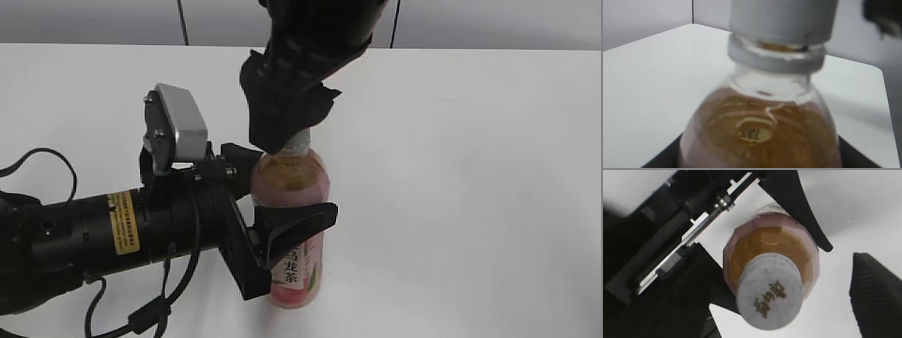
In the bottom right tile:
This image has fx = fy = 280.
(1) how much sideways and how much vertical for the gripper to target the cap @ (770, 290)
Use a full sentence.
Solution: Depth aside, aligning with the cap @ (770, 290) needs a move of 0.5 cm left and 0.6 cm down.
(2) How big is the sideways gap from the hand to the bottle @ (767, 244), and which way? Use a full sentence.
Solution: The arm's lateral step to align the jaws with the bottle @ (767, 244) is 0.8 cm left.
